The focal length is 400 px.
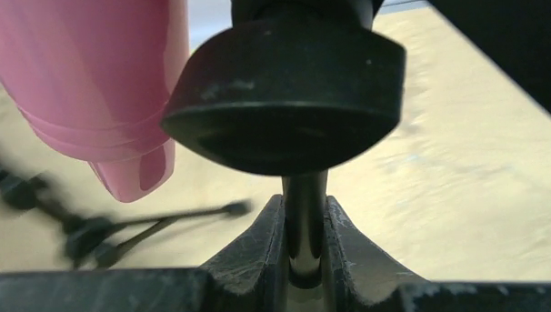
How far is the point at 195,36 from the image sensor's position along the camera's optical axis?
0.477m

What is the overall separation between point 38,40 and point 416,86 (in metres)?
0.388

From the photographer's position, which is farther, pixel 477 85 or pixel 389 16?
pixel 389 16

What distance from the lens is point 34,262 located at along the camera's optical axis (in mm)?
346

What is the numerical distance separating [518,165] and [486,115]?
0.060m

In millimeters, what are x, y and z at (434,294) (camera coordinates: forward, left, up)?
(34, -14, -12)

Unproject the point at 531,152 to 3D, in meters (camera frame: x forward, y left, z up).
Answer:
(0.347, -0.238, 0.003)

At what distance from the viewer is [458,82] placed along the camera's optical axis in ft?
1.306

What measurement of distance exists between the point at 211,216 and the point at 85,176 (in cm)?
13.2

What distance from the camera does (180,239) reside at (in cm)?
34.2

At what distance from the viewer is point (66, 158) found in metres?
0.398

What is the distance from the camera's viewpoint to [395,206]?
33.5 centimetres

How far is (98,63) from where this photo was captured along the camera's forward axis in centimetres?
7.0

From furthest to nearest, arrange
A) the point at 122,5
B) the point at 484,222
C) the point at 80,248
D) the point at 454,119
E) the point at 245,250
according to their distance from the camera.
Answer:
1. the point at 454,119
2. the point at 484,222
3. the point at 80,248
4. the point at 245,250
5. the point at 122,5

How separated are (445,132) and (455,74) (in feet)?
0.259

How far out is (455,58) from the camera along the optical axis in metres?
0.416

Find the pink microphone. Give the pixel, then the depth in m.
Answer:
(90, 51), 0.068 m

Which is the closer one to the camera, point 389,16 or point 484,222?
point 484,222
